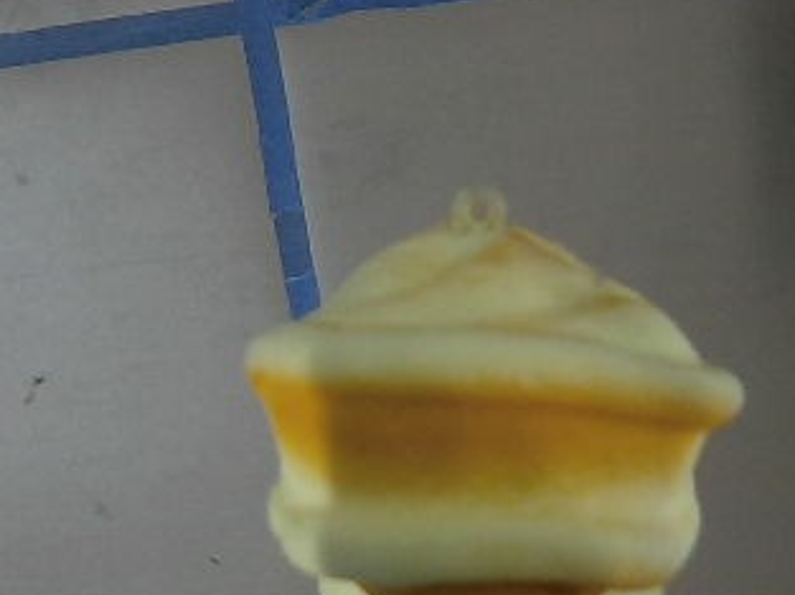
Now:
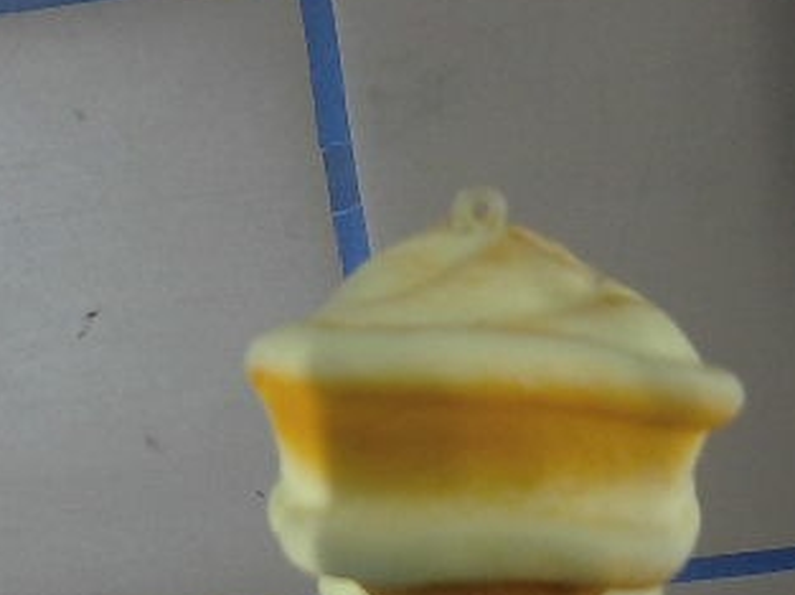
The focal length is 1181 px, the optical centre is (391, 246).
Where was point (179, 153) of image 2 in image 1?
[125, 218]
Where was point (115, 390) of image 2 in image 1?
[63, 456]
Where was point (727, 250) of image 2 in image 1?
[693, 318]
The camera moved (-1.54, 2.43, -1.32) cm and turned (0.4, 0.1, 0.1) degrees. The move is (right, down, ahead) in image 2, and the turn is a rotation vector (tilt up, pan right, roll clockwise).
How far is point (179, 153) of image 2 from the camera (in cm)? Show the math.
In image 1: (125, 218)
Lens distortion: small
With the camera's turn undone = (125, 218) rotated by (-0.4, -0.1, -0.1) degrees = (123, 227)
Parallax in y = 227 - 153 = 74 px
Pixels from centre = 227 - 246 = -19 px
Depth = (focal length * move down - pixels from centre * move ahead) / parallax = (1181 * 2.43 - (-19) * (-1.32)) / 74 = (2869.83 - 25.08) / 74 = 2844.75 / 74 = 38.4 cm
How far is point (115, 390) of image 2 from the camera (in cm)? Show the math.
In image 1: (63, 456)
Lens distortion: small
With the camera's turn undone = (63, 456) rotated by (-0.4, -0.1, -0.1) degrees = (61, 465)
Parallax in y = 465 - 390 = 75 px
Pixels from centre = 465 - 246 = 219 px
Depth = (focal length * move down - pixels from centre * move ahead) / parallax = (1181 * 2.43 - 219 * (-1.32)) / 75 = (2869.83 - (-289.08)) / 75 = 3158.91 / 75 = 42.1 cm
